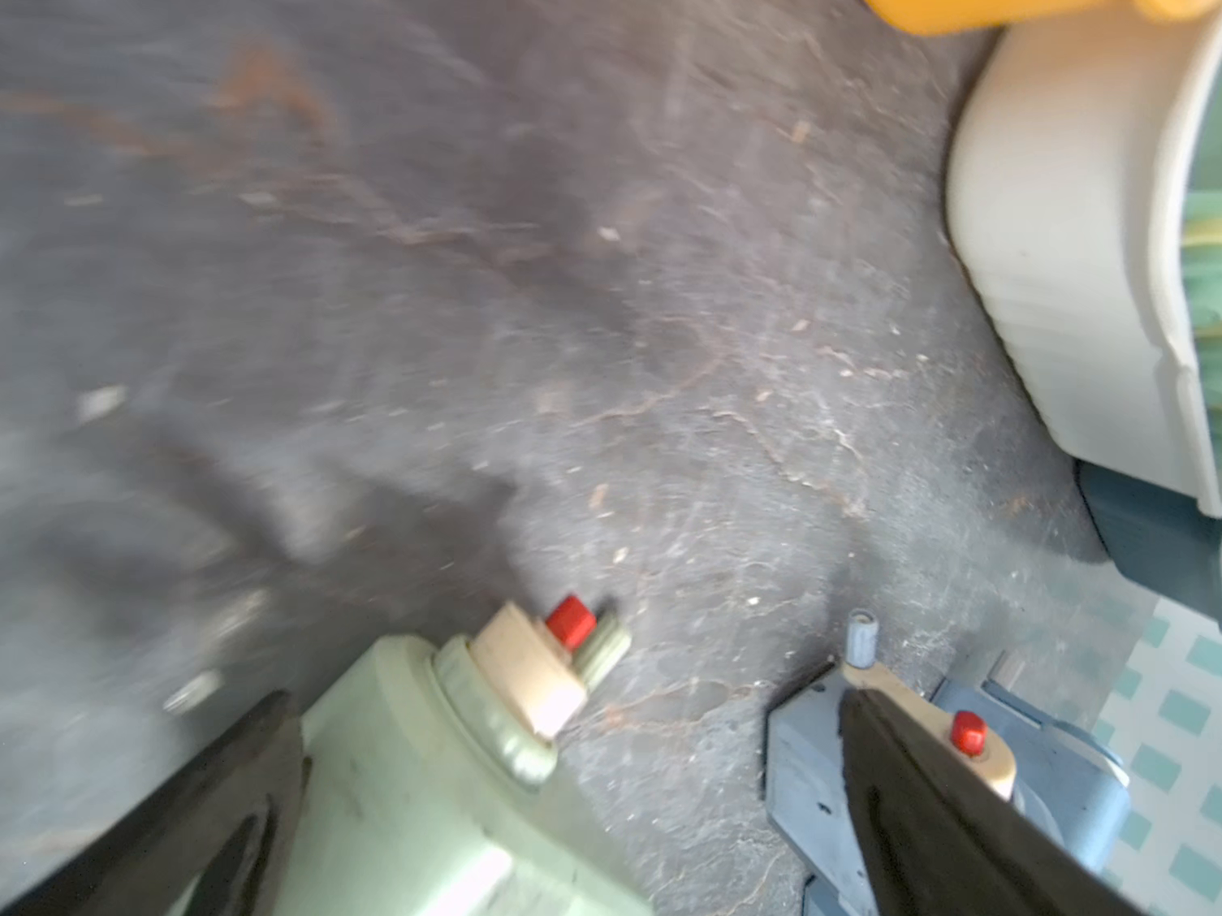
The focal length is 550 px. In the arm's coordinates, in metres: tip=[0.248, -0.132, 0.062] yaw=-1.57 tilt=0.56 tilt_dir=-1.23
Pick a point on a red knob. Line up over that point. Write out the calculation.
Red knob: at (966, 723)
Going straight down, the gripper lands at: (461, 580)
Gap right in the picture ≈ 0.141 m
Gap up in the picture ≈ -0.061 m
Picture right, in the arm's axes = (cos(yaw), sin(yaw)) = (cos(-1.57), sin(-1.57)) = (0.001, -1.000)
Picture up, in the arm's axes = (-sin(yaw), cos(yaw)) = (1.000, 0.001)
Move = gap right × picture right + gap up × picture up = 0.141 × (0.001, -1.000) + (-0.061) × (1.000, 0.001) = (-0.061, -0.141) m
Target = tip + move = (0.248, -0.132) + (-0.061, -0.141) = (0.187, -0.273) m
Length of the move = √((-0.061)² + (-0.141)²) = 0.154 m
Already lined up (within 0.02 m)? 0.154 ≥ 0.02, so no
